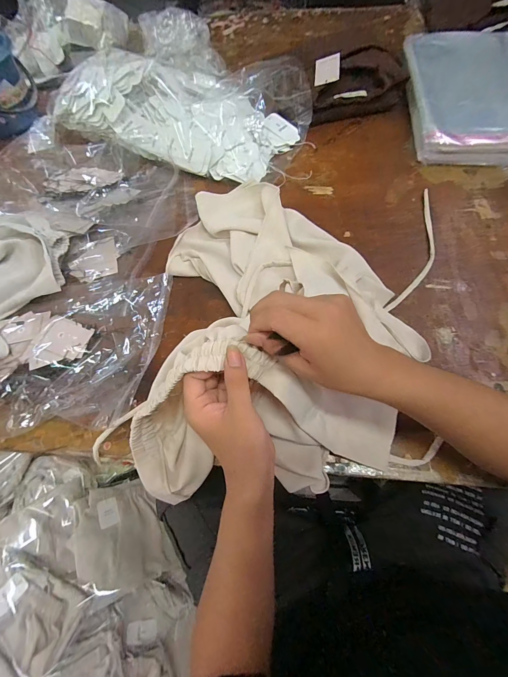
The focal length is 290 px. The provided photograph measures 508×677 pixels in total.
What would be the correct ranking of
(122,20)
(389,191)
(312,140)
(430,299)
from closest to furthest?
(430,299) < (389,191) < (312,140) < (122,20)

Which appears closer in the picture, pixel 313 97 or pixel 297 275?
pixel 297 275

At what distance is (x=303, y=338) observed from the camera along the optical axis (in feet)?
0.711

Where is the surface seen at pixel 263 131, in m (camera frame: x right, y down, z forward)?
(0.020, -0.419, 0.581)

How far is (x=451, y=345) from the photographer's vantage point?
39.6 cm

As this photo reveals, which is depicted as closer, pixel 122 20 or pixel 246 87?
pixel 246 87

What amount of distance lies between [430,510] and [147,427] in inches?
17.00

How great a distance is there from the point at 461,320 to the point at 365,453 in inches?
9.47

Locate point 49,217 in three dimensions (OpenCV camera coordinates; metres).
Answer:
(-0.369, -0.219, 0.517)

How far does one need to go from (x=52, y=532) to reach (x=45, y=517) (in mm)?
51

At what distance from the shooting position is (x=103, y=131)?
57.0cm

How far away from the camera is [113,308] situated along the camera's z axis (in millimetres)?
456

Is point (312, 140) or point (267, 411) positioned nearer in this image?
point (267, 411)

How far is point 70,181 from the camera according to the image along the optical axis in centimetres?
57.1

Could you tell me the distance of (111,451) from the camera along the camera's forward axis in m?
0.376

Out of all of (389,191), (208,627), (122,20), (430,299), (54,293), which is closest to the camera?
(208,627)

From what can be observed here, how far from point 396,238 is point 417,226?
0.142ft

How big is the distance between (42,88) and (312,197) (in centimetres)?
81.7

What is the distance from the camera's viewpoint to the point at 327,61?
61.4 cm

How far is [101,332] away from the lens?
0.441 metres

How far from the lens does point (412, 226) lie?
48.9cm

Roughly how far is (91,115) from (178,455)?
66.3 centimetres

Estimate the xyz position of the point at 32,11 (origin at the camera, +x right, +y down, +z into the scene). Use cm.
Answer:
(-54.8, -80.9, 70.7)
